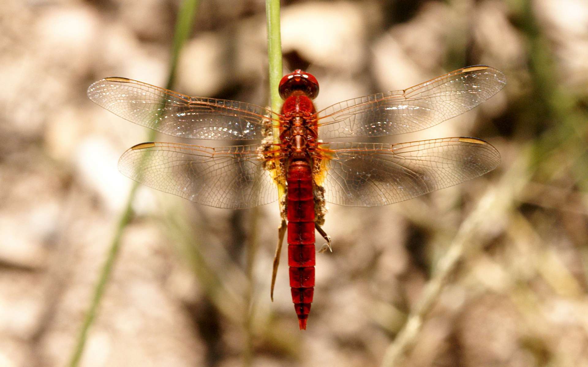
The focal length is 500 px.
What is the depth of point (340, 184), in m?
0.075
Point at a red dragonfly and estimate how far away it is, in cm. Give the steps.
Pixel: (305, 150)
Edge pixels: (120, 159), (496, 150)
Size in pixels = √((496 − 120)² + (159 − 150)²) = 376 px
True size ≈ 5.5 cm
Depth = focal length × true size ÷ size in pixels = 500 × 5.5 ÷ 376 = 7.3 cm
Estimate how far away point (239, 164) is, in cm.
7.3
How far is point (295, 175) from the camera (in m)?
0.069
